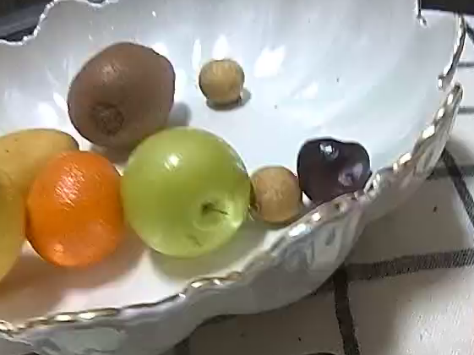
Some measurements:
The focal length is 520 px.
how wide is the green apple, more than 11 centimeters? -> no
Tell which is farther away: the white scalloped bowl or the green apple. -> the white scalloped bowl
Estimate the distance that separates the kiwi at (x=119, y=99) and the green apple at (x=185, y=182). -> 8.5 centimeters
